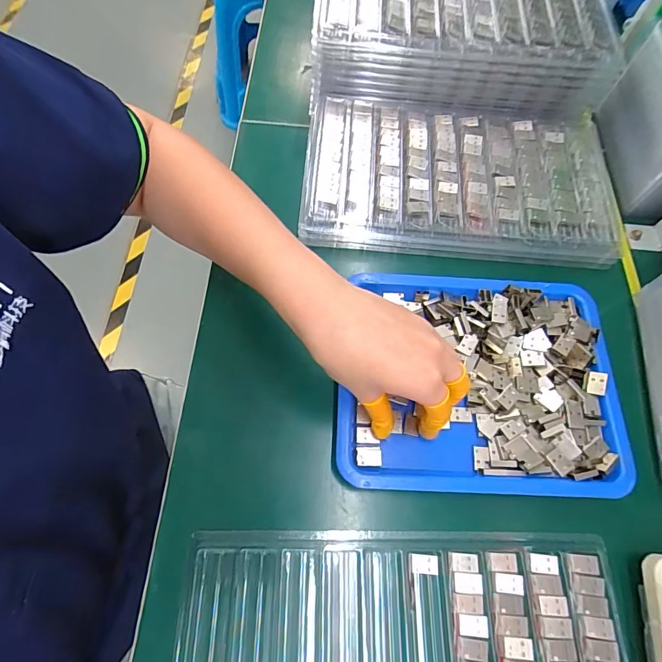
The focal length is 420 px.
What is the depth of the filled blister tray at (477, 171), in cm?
41.8
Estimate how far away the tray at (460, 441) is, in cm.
33.6
